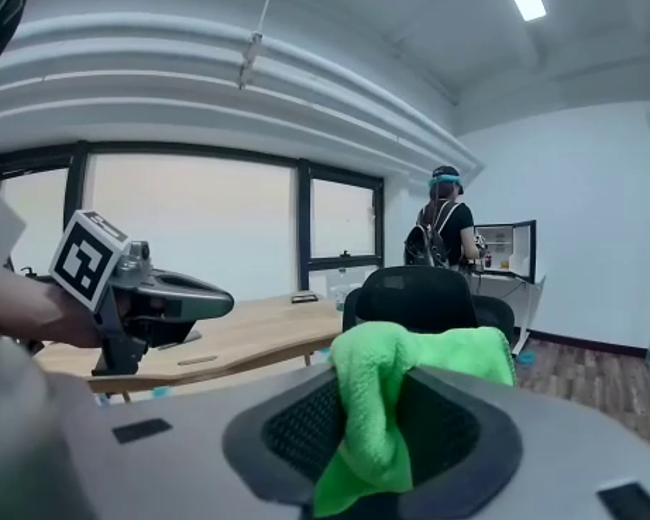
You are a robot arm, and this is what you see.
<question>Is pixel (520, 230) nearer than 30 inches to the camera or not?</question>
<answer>nope</answer>
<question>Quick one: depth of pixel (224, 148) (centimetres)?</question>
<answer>about 143.5 centimetres</answer>
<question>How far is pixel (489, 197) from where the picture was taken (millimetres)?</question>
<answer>about 2058 millimetres</answer>
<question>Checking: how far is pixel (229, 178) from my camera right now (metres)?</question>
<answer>about 1.479 metres</answer>
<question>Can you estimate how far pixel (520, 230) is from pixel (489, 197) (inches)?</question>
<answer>about 42.4 inches</answer>
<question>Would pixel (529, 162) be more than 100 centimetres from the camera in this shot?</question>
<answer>yep</answer>
